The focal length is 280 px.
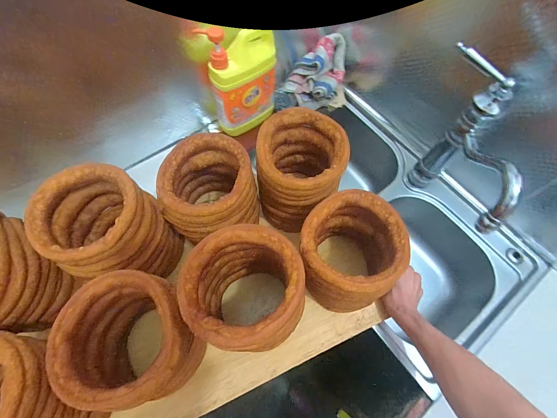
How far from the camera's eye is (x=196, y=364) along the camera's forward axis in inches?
18.58

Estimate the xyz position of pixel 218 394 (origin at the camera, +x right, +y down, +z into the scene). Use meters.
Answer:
(-0.103, 0.319, 0.476)

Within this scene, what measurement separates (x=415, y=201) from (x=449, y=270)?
7.99 inches

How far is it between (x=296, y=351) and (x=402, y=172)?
0.509 meters

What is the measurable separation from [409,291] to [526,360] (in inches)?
27.72

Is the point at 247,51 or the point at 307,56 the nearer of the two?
the point at 247,51

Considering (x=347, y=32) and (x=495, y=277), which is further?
(x=347, y=32)

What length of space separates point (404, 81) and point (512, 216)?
1.372 feet

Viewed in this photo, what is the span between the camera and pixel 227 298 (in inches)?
22.01

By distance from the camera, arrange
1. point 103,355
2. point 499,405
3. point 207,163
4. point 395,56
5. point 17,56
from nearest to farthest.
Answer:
point 499,405
point 103,355
point 207,163
point 17,56
point 395,56

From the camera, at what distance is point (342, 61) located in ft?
2.483

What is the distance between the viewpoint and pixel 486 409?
31.9 cm

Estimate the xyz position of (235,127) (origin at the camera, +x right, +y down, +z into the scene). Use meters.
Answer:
(-0.106, -0.199, 0.679)

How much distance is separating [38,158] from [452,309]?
1.142m

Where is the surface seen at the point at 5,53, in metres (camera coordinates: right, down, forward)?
(-0.557, -0.318, 0.567)

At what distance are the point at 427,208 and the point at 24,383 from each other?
0.868 meters

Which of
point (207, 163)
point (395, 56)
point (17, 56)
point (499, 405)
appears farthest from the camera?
point (395, 56)

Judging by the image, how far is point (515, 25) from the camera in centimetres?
53.3

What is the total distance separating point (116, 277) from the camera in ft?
1.246

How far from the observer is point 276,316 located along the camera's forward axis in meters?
0.318

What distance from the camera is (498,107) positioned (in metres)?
0.461

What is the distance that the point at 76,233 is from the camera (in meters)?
0.497

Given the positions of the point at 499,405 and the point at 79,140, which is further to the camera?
the point at 79,140
